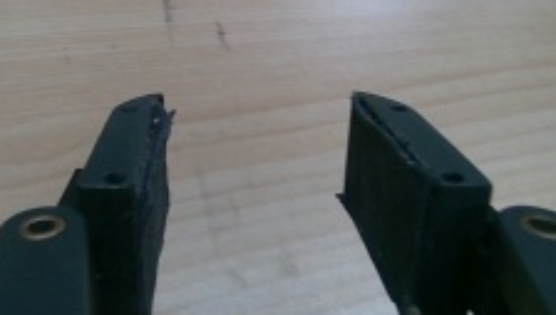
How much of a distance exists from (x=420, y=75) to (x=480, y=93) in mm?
25

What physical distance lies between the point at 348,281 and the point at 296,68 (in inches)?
3.55

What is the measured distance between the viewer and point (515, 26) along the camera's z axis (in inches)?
10.42

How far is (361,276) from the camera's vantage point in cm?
18.0

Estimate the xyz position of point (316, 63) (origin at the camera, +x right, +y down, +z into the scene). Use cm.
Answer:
(1.6, -4.0, 22.9)

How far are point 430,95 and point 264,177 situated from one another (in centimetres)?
8.3

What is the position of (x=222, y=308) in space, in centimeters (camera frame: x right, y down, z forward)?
(-1.7, 4.5, 16.6)

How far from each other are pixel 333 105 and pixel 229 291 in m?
0.09

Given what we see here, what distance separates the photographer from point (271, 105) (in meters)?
0.21

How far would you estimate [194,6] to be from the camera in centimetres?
23.5

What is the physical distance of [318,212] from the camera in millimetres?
190

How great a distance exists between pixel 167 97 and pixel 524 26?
0.570ft

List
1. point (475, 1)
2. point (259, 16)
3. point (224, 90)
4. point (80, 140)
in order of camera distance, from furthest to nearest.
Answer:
point (475, 1), point (259, 16), point (224, 90), point (80, 140)

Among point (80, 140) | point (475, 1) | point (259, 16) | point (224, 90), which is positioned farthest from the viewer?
point (475, 1)

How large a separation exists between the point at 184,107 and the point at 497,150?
4.76 inches

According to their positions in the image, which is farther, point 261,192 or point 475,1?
point 475,1

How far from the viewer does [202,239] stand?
0.18 meters

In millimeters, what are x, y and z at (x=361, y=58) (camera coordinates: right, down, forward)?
(35, -43, 235)

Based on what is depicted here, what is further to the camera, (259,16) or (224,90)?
(259,16)

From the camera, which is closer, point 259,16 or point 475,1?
point 259,16

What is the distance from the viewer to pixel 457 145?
217 mm

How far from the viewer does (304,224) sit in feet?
0.61

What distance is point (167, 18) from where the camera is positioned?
0.23 metres
